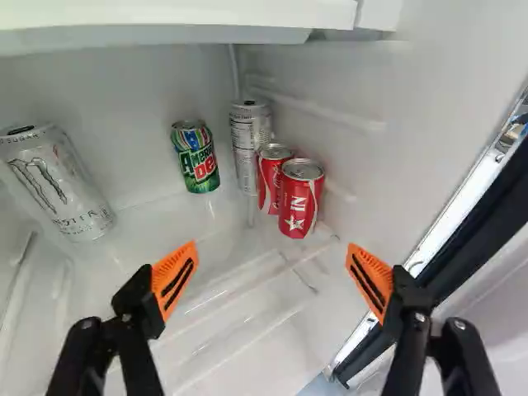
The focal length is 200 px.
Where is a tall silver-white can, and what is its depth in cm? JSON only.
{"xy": [250, 142], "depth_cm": 30.1}
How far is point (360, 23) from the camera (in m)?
0.13
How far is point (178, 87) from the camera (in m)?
0.31
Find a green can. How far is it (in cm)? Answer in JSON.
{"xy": [196, 157], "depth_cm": 32.2}
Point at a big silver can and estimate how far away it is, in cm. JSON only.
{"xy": [57, 183], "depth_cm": 22.3}
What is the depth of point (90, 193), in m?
0.26
